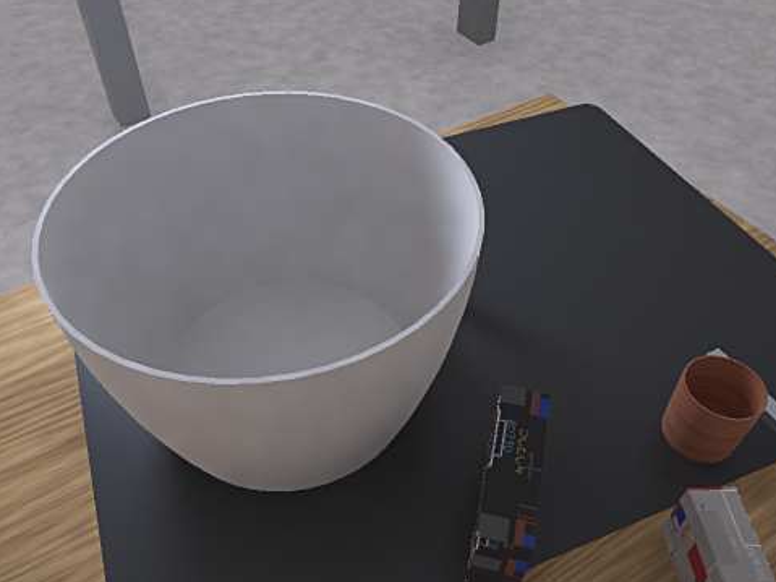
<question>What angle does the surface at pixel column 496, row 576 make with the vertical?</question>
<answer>~0 degrees</answer>
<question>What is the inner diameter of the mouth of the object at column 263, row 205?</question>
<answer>~21.6 cm</answer>
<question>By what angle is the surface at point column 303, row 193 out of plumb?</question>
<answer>~12 degrees</answer>
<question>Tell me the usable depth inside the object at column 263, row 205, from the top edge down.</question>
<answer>~13.5 cm</answer>
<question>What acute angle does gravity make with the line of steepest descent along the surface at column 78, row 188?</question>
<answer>~2 degrees</answer>
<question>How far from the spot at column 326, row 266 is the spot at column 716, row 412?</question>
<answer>~27.0 cm</answer>
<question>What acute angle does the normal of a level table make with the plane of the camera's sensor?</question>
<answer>~46 degrees</answer>
